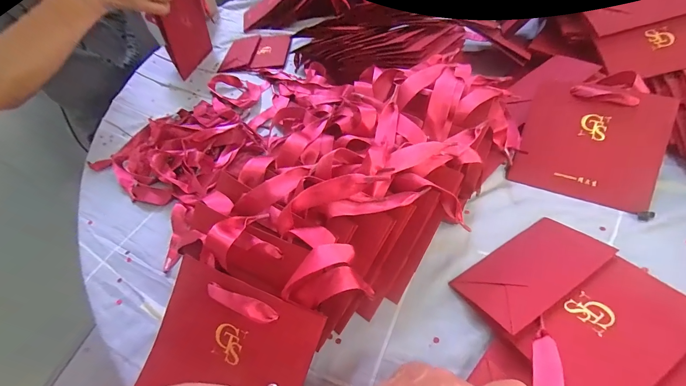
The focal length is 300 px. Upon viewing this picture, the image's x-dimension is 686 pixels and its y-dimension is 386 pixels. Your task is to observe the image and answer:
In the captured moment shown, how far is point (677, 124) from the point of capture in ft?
1.191

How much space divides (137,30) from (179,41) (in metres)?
0.278

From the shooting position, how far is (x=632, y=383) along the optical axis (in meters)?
0.207

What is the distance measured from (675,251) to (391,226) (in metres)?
0.289

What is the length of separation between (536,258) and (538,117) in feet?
0.618

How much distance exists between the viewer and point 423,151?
0.270 metres

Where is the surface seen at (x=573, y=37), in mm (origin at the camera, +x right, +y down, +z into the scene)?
(347, -234, 445)

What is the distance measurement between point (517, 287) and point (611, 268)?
0.085m

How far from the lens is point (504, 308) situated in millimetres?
257

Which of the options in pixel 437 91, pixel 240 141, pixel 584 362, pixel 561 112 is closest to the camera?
pixel 584 362

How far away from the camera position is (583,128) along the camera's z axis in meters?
0.354

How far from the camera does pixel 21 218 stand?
1.737 ft

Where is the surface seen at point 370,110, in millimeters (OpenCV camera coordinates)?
(28, -83, 299)

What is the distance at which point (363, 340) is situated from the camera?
0.269 m

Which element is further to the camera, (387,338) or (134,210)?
(134,210)

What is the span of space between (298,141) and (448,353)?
237 millimetres

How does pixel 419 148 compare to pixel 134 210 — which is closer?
pixel 419 148

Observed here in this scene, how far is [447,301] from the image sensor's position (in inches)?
11.04

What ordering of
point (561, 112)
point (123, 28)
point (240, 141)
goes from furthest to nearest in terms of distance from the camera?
point (123, 28) → point (240, 141) → point (561, 112)

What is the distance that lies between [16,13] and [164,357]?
72.7 centimetres

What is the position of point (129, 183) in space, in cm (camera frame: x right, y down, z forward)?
(-29.4, -1.3, 40.8)

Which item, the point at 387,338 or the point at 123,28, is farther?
the point at 123,28

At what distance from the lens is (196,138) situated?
0.419 metres
